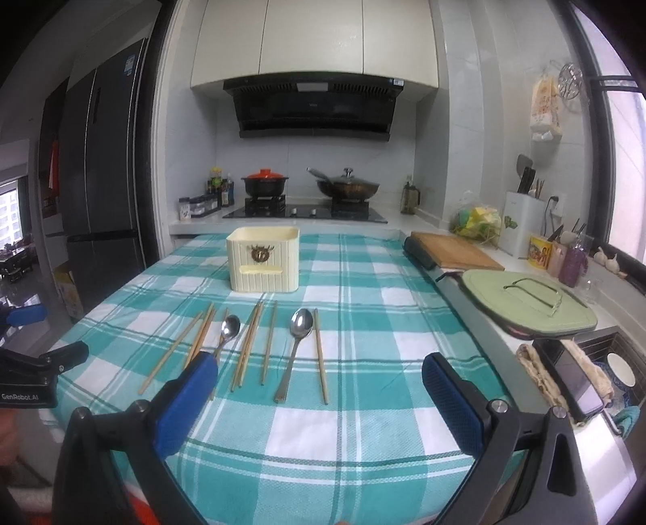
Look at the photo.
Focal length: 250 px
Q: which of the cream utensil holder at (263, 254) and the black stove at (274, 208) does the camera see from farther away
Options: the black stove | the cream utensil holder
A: the black stove
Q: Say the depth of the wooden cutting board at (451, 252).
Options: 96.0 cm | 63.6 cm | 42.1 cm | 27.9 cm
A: 63.6 cm
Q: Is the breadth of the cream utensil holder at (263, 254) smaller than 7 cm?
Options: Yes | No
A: No
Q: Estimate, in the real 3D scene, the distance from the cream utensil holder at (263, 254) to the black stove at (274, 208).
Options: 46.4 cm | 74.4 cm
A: 74.4 cm
